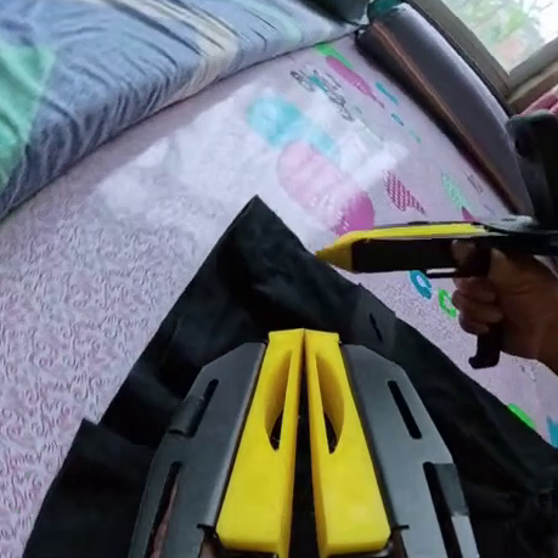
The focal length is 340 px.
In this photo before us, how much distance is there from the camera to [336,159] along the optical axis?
1.569 ft

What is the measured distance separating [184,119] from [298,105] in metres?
0.236

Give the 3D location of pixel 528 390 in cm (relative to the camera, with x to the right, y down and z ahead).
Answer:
(46.2, 19.4, 50.2)

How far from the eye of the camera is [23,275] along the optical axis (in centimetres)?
18.3

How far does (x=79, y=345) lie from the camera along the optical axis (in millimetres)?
183

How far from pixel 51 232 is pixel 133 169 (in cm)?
9.3

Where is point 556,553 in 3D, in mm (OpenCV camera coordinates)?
(354, 341, 245)

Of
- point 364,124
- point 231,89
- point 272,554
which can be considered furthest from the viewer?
point 364,124

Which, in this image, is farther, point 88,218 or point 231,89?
point 231,89

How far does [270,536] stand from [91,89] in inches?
11.18

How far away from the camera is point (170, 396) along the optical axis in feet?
0.603

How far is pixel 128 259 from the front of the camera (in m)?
0.230

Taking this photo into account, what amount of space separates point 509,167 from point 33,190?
147.3 centimetres

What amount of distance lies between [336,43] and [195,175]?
0.949 metres

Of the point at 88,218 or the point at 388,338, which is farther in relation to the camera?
the point at 388,338

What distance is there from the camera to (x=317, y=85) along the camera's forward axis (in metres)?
0.615

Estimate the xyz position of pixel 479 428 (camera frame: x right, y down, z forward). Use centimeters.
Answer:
(23.6, 17.1, 33.0)

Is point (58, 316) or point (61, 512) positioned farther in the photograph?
point (58, 316)

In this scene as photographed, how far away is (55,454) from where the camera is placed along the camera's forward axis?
144mm

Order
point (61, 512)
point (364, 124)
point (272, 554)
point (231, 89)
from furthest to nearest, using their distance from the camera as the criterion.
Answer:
point (364, 124), point (231, 89), point (61, 512), point (272, 554)

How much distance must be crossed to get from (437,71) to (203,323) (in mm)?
1290

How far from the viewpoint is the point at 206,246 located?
0.274m

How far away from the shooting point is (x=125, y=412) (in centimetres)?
16.5
